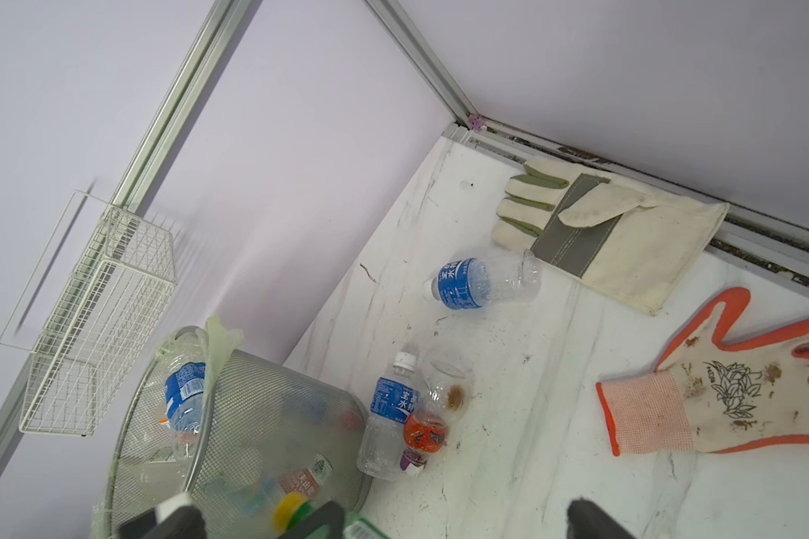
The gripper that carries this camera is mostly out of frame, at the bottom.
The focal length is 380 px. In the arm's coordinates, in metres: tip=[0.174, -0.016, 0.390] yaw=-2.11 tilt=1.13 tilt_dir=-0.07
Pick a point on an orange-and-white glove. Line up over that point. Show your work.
Orange-and-white glove: at (754, 393)
Going straight down, the gripper lands at: (670, 514)
Gap right in the image ≈ 0.087 m
Gap up in the image ≈ 0.083 m
Image right, in the arm's axes = (cos(yaw), sin(yaw)) = (cos(-2.11), sin(-2.11)) = (-0.513, -0.858)
Image up, in the arm's axes = (-sin(yaw), cos(yaw)) = (0.858, -0.513)
Move = gap right · image right + gap up · image up = 0.087 · (-0.513, -0.858) + 0.083 · (0.858, -0.513) = (0.027, -0.117) m
Goal = tip + move = (0.174, -0.016) + (0.027, -0.117) = (0.201, -0.133) m
Length of the move = √(0.027² + (-0.117)²) = 0.120 m
Lined up before moving (within 0.02 m)? 0.120 ≥ 0.02, so no
